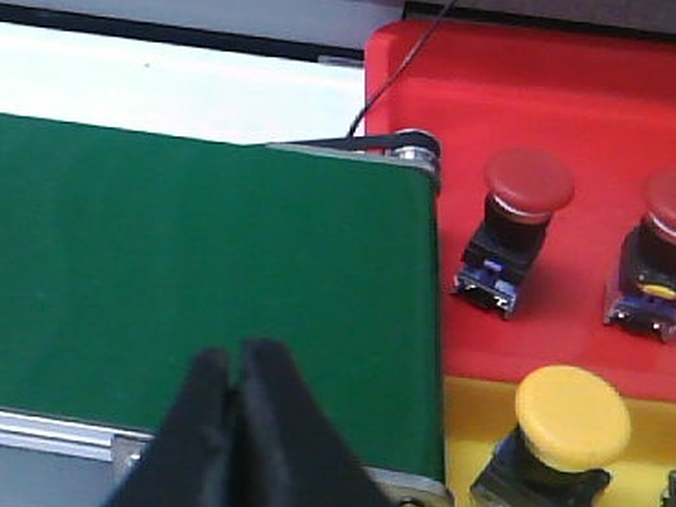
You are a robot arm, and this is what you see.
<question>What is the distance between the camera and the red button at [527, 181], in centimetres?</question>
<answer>38.6 cm</answer>
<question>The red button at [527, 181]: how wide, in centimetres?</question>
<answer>3.6 cm</answer>
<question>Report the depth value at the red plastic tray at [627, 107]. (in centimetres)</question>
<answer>54.3 cm</answer>
